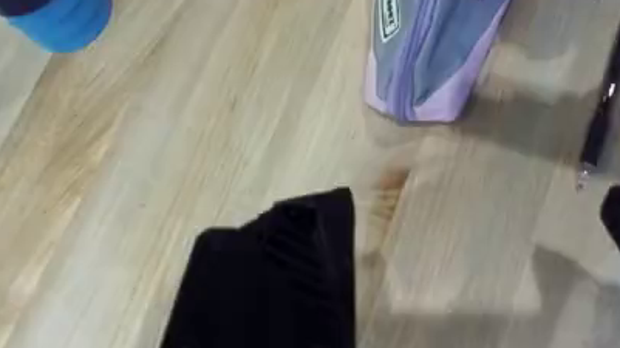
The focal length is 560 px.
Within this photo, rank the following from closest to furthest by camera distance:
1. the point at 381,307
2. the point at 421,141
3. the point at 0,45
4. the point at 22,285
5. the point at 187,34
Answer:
the point at 381,307 → the point at 421,141 → the point at 22,285 → the point at 187,34 → the point at 0,45

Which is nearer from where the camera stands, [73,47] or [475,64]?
[475,64]

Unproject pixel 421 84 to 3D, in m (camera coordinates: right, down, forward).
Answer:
(0.072, -0.058, 0.356)

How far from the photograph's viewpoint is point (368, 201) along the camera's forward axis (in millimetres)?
391

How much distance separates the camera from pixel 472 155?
0.383 m

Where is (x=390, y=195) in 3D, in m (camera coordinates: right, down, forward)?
(0.056, 0.015, 0.389)

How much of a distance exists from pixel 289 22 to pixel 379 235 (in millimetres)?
187

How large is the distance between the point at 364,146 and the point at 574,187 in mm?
145

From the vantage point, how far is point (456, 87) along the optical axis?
14.67 inches

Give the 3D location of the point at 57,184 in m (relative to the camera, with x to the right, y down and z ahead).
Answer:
(-0.194, 0.008, 0.453)

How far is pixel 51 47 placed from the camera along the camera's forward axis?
1.575ft

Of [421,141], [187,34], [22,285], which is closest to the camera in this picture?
[421,141]

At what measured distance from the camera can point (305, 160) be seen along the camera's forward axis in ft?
1.348

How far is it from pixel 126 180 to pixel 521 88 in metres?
0.301

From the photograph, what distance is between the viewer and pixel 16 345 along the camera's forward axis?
1.380ft

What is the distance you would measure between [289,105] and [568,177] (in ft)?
0.671

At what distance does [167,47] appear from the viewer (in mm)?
468

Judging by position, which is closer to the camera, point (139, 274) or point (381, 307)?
point (381, 307)

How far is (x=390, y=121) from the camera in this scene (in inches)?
15.92

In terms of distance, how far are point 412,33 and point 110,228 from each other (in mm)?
262

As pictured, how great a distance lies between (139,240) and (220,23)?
7.18 inches

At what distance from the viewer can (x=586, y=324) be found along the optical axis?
1.105ft

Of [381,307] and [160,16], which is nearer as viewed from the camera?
[381,307]
